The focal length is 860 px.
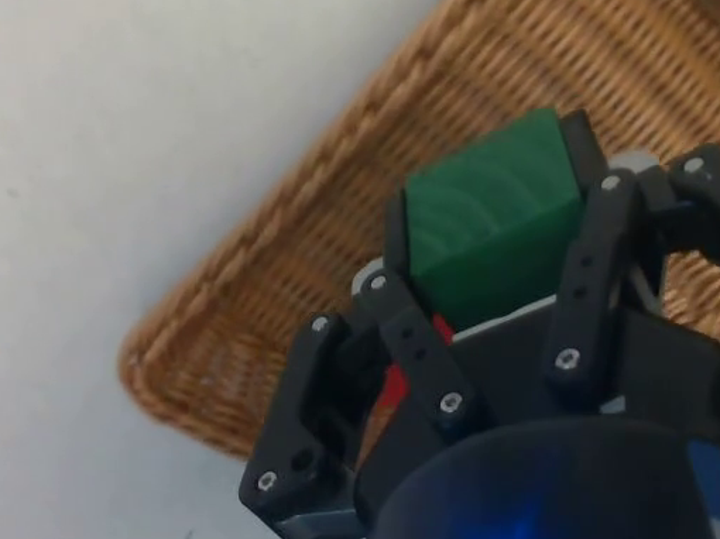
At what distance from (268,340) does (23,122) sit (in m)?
0.145

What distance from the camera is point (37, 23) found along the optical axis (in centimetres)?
34.6

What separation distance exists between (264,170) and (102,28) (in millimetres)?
85

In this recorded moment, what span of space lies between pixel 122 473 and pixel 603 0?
1.170ft

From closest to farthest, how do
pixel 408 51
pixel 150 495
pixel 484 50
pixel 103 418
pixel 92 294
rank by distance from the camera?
pixel 408 51, pixel 484 50, pixel 92 294, pixel 103 418, pixel 150 495

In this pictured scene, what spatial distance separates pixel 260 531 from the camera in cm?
52.5

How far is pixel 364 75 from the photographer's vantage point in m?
0.358

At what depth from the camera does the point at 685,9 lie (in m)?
0.334

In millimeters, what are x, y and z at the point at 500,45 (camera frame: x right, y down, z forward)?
(55, -87, 339)

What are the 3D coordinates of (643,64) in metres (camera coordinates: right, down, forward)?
(0.113, -0.082, 0.345)

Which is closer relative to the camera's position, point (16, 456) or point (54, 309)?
point (54, 309)

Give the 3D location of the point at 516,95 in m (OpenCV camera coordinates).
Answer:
(0.063, -0.070, 0.349)

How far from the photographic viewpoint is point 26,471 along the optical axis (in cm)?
49.3

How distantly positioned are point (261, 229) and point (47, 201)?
12.4cm

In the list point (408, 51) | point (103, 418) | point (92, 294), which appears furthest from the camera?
point (103, 418)

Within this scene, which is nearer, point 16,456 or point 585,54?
point 585,54

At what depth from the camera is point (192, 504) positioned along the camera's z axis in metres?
0.511

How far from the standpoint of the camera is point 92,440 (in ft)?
1.571

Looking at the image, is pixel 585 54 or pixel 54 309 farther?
pixel 54 309

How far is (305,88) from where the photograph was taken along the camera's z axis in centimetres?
36.1

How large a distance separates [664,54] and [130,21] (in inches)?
8.28

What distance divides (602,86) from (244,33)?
5.69 inches

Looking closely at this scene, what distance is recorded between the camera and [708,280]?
0.380 meters
